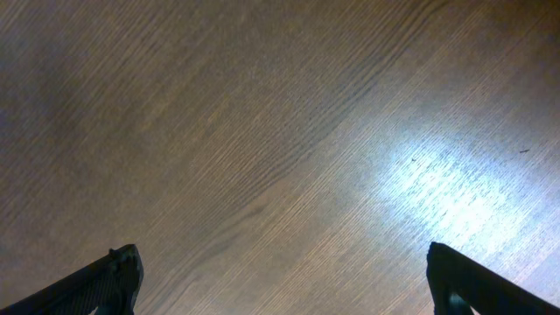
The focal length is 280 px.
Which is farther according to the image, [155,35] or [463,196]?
[463,196]

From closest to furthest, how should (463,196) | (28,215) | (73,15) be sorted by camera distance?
(73,15) < (28,215) < (463,196)

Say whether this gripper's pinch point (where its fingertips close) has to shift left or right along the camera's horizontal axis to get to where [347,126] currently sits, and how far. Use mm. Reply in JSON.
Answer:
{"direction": "right", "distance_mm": 69}

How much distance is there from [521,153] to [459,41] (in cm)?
13.7

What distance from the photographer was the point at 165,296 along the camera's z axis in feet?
0.946

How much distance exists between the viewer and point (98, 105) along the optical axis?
258mm

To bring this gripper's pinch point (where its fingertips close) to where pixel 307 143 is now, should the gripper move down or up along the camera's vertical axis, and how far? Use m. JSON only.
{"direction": "up", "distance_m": 0.047}

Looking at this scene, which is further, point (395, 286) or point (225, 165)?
point (395, 286)

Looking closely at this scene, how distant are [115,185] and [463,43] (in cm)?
36.4

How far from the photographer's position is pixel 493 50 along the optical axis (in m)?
0.279

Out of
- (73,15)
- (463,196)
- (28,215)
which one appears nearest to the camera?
(73,15)

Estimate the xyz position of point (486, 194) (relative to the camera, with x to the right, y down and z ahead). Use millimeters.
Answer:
(224, 41, 301)

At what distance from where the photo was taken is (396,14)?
0.267 metres

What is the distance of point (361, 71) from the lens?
27.2cm

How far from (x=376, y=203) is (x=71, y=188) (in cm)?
29.9

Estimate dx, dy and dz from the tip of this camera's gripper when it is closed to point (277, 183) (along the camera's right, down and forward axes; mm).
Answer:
(1, -8, 186)

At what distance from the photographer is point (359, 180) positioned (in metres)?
0.287

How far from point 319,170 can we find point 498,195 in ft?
0.650

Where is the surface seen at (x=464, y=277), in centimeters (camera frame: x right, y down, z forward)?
(5.0, 3.3, 7.6)

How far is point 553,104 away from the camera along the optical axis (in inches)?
11.50

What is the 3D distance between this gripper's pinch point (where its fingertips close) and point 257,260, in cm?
21.0

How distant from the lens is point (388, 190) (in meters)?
0.291

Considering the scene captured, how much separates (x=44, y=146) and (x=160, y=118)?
109 millimetres

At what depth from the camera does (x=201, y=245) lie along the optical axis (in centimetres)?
28.4

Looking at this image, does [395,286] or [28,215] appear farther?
[395,286]

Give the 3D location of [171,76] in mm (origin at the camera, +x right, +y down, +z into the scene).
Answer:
(-97, -73, 259)

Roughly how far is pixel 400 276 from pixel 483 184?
0.133 meters
